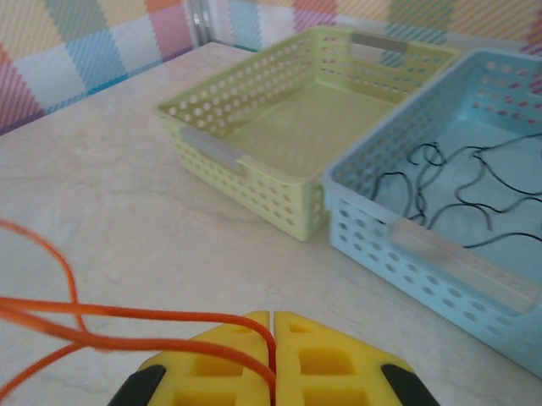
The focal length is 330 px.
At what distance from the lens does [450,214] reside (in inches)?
12.08

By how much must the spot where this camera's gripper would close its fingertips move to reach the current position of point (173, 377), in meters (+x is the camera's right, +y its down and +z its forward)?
(-0.019, -0.003, -0.032)

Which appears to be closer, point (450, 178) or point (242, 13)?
point (450, 178)

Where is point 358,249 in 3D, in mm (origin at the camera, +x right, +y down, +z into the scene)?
(74, 36, 267)

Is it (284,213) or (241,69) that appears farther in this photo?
(241,69)

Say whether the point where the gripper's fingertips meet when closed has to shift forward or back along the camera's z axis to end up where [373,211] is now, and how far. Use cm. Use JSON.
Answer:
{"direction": "forward", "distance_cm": 12.1}

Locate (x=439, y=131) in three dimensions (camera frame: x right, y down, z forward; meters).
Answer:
(0.205, -0.086, 0.391)

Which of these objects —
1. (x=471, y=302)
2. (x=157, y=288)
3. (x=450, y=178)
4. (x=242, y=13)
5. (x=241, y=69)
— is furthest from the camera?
(x=242, y=13)

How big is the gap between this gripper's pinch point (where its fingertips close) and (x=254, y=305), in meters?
0.181

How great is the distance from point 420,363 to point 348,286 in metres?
0.073

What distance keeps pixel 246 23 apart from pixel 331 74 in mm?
279

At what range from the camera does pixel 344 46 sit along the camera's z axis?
18.23 inches

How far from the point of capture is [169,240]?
0.326 meters

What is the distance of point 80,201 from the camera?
0.381 m

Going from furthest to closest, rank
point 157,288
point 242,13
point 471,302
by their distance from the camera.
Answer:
1. point 242,13
2. point 157,288
3. point 471,302

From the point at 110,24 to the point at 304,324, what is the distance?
28.20 inches

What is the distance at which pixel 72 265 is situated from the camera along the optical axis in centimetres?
31.6

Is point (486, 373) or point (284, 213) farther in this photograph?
point (284, 213)

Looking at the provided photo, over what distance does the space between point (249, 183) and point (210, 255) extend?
76 mm

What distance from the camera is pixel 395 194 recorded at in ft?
1.086

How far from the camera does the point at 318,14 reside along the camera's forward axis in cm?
54.8

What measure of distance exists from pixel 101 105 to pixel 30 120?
0.496 feet

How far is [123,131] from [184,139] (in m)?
0.218

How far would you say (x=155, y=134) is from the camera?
47.1cm

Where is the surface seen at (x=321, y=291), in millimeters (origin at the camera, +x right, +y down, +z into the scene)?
(44, 71, 270)

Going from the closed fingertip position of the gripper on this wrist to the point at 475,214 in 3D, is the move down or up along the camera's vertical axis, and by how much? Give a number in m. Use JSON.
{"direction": "up", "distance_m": 0.026}

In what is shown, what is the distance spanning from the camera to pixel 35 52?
1.814ft
